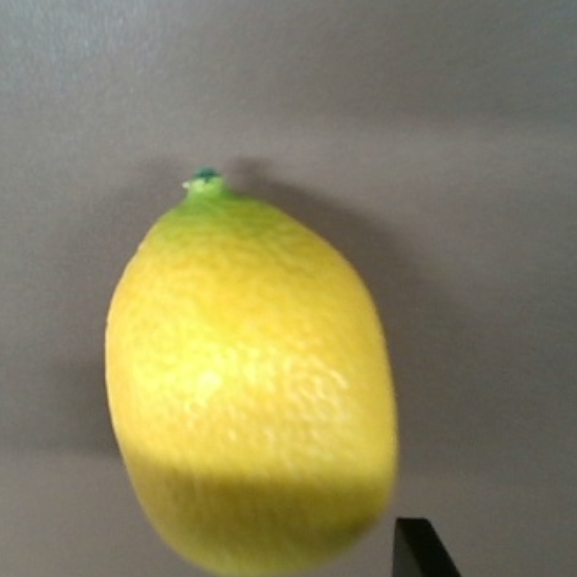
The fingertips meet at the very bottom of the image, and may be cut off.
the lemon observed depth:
123 millimetres.
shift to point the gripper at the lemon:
Right 13 millimetres, up 47 millimetres.
